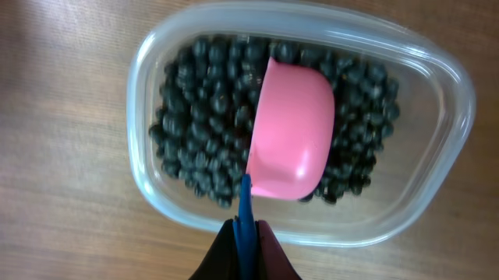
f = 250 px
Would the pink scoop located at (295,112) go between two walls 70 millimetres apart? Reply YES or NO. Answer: YES
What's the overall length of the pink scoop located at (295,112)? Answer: 68 millimetres
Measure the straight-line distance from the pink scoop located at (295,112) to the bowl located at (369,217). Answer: 169 millimetres
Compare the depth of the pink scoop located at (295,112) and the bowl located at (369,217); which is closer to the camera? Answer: the pink scoop
